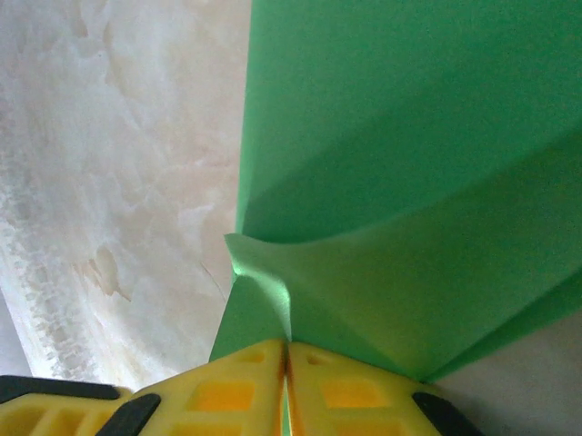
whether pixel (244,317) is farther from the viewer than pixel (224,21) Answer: Yes.
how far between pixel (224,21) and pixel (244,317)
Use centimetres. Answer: Roughly 7 centimeters.
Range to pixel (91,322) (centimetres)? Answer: Roughly 23 centimeters.
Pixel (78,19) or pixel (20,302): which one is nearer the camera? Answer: Pixel (78,19).
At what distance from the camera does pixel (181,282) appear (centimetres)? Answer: Roughly 13 centimeters.
